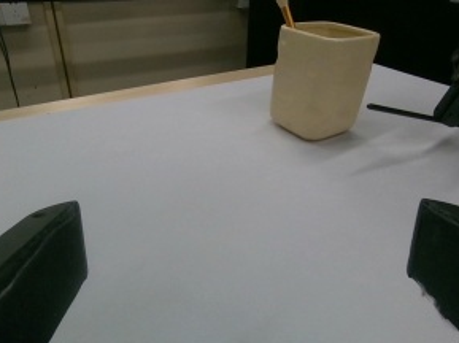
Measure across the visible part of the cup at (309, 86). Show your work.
True size: about 13.8 cm
Edges: (296, 134), (328, 22)
Size in pixels = sqrt((328 - 296)^2 + (134 - 22)^2) = 116 px
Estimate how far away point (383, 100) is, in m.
0.506
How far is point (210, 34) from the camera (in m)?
1.703
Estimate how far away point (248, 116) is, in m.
0.438
